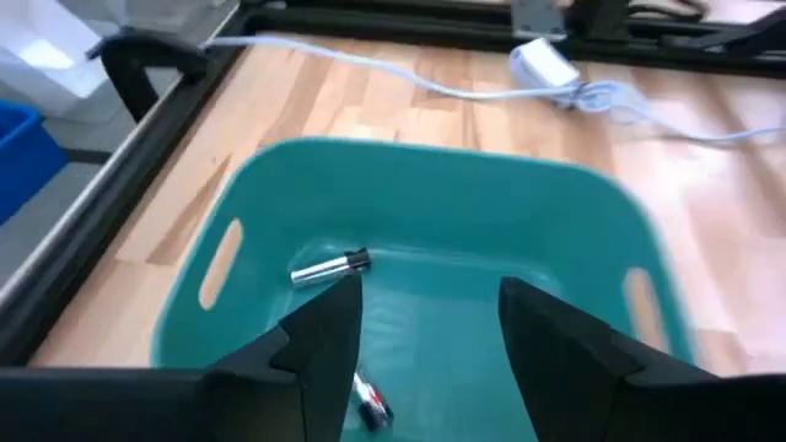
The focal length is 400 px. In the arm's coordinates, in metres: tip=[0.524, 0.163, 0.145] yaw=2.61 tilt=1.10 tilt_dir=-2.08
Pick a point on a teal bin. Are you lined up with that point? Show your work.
Teal bin: at (464, 216)
Spot straight below the gripper: (427, 429)
Gap right in the picture ~ 0.028 m
Gap up in the picture ~ 0.107 m
Picture right, in the arm's axes = (cos(yaw), sin(yaw)) = (cos(2.61), sin(2.61)) = (-0.862, 0.507)
Picture up, in the arm's axes = (-sin(yaw), cos(yaw)) = (-0.507, -0.862)
Move = gap right * picture right + gap up * picture up = 0.028 * (-0.862, 0.507) + 0.107 * (-0.507, -0.862) = (-0.078, -0.078) m
Target = tip + move = (0.524, 0.163) + (-0.078, -0.078) = (0.446, 0.085) m
Distance to move = sqrt((-0.078)**2 + (-0.078)**2) = 0.110 m
Lined up (within 0.02 m)? 0.110 >= 0.02, so no
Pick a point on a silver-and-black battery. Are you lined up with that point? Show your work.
Silver-and-black battery: at (328, 270)
Spot straight below the gripper: (427, 429)
Gap right in the picture ~ -0.056 m
Gap up in the picture ~ 0.085 m
Picture right, in the arm's axes = (cos(yaw), sin(yaw)) = (cos(2.61), sin(2.61)) = (-0.862, 0.507)
Picture up, in the arm's axes = (-sin(yaw), cos(yaw)) = (-0.507, -0.862)
Move = gap right * picture right + gap up * picture up = -0.056 * (-0.862, 0.507) + 0.085 * (-0.507, -0.862) = (0.005, -0.102) m
Target = tip + move = (0.524, 0.163) + (0.005, -0.102) = (0.529, 0.061) m
Distance to move = sqrt(0.005**2 + (-0.102)**2) = 0.102 m
Lined up (within 0.02 m)? 0.102 >= 0.02, so no
